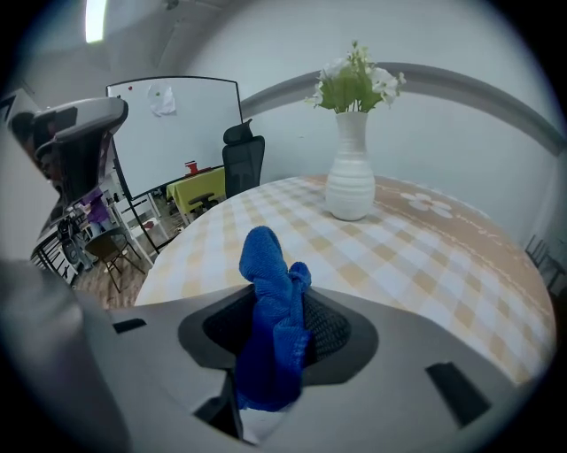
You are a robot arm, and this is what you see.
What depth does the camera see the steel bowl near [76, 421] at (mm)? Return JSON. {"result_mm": null}
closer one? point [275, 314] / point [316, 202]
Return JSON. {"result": "point [275, 314]"}
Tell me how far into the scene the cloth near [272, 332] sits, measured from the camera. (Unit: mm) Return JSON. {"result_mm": 82}
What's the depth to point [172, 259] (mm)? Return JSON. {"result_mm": 214}
